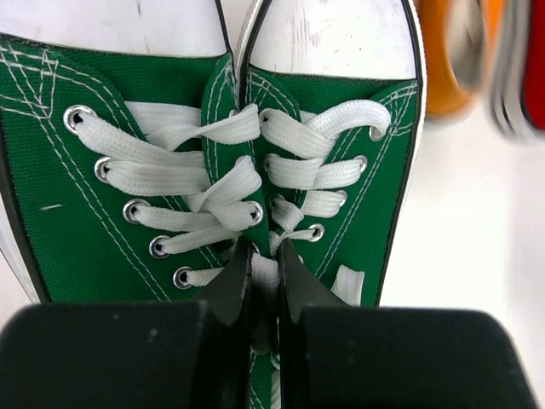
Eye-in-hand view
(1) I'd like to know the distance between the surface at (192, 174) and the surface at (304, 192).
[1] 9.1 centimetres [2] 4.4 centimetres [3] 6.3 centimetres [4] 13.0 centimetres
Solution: 2
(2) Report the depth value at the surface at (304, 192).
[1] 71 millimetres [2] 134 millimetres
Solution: 2
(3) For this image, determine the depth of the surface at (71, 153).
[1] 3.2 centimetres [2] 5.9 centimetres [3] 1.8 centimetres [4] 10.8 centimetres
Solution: 4
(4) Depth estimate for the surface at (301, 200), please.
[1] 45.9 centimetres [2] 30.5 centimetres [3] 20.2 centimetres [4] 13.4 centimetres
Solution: 4
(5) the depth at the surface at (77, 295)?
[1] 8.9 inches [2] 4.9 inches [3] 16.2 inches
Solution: 2
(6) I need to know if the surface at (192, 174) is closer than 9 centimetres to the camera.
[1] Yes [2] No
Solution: 2
